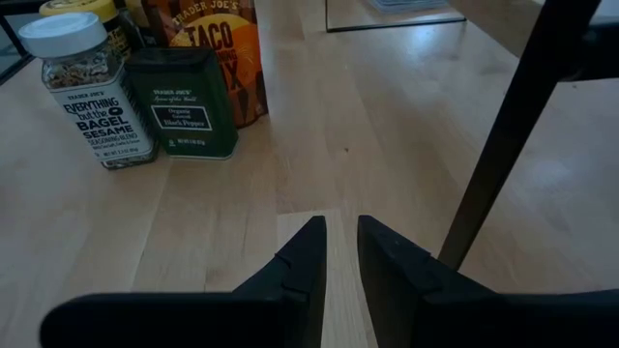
The distance separating the surface at (273, 271) and the surface at (598, 17) is roughly 0.077 meters.
The distance of the surface at (499, 208) from the surface at (329, 228) is about 0.117 meters.
The distance from the camera to the surface at (499, 208) comes out to 0.212 meters.
The camera is separated from the surface at (329, 228) by 0.207 meters.
